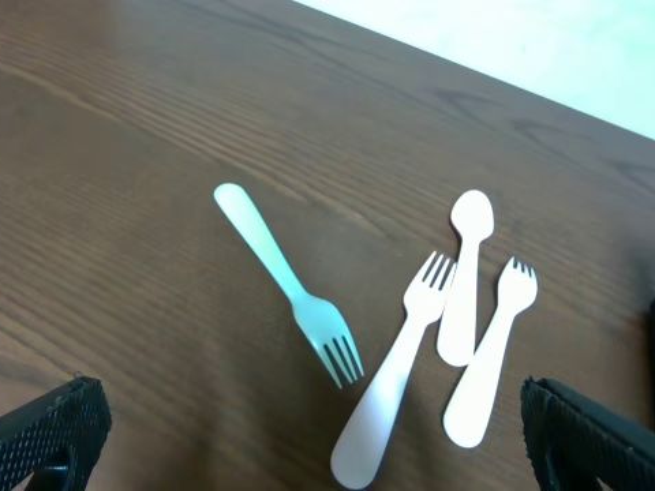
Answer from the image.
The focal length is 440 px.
Give me the direct distance from the spoon at (x=468, y=217) to the spot at pixel (x=227, y=167). (Unit: centimeters)
Measured in 3D, the distance from the spoon at (x=468, y=217) to the spot at pixel (x=227, y=167) is 18.8 centimetres.

For this image, determine the depth of the spoon at (x=468, y=217). (Unit: centimeters)
In camera coordinates, the spoon at (x=468, y=217) has a depth of 34.5 centimetres.

Tell me the distance from the camera to the spot at pixel (x=471, y=313). (Unit: centimeters)
The spot at pixel (x=471, y=313) sits 28.5 centimetres from the camera.

Next, the distance between the spot at pixel (x=122, y=269) and the spot at pixel (x=370, y=345). (Unit: centimeters)
The spot at pixel (x=370, y=345) lies at a distance from the spot at pixel (x=122, y=269) of about 15.0 centimetres.

Measure the straight-line distance from the spot at pixel (x=471, y=313) to the spot at pixel (x=103, y=59). (Unit: centimeters)
distance from the spot at pixel (x=471, y=313) to the spot at pixel (x=103, y=59) is roughly 37.4 centimetres

Which is closer to where the photo was taken from, the spot at pixel (x=122, y=269) or the spot at pixel (x=103, y=59)?
Of the spot at pixel (x=103, y=59) and the spot at pixel (x=122, y=269), the one nearer the lens is the spot at pixel (x=122, y=269).

How far is the spot at pixel (x=227, y=167) from where the picture was taken in centimeters?
Looking through the camera, the spot at pixel (x=227, y=167) is about 33.0 centimetres away.

Depth ordering question: the spot at pixel (x=111, y=59) in front of the spot at pixel (x=370, y=345) relative to the camera? True or false?
False

